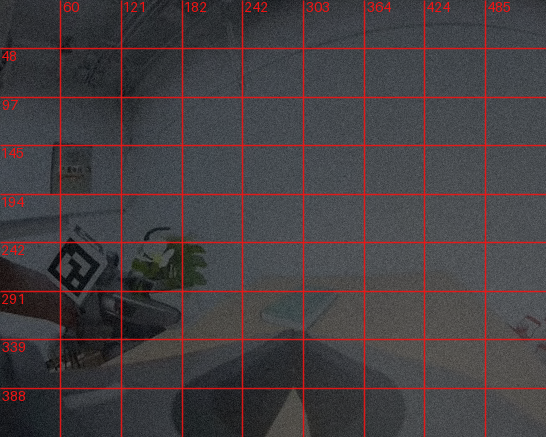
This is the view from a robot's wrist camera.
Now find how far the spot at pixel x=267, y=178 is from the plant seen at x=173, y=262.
91 centimetres

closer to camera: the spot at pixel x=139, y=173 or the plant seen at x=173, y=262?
the plant seen at x=173, y=262

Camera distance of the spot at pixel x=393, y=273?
74 centimetres

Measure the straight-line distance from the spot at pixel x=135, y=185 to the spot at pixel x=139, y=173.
16 centimetres

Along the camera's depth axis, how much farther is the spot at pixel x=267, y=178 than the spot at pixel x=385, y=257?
31 centimetres

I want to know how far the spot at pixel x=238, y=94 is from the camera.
121 centimetres

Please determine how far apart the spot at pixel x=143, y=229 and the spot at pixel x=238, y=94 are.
163 centimetres

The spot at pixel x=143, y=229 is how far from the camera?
188 centimetres

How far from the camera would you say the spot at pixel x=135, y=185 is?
194 centimetres

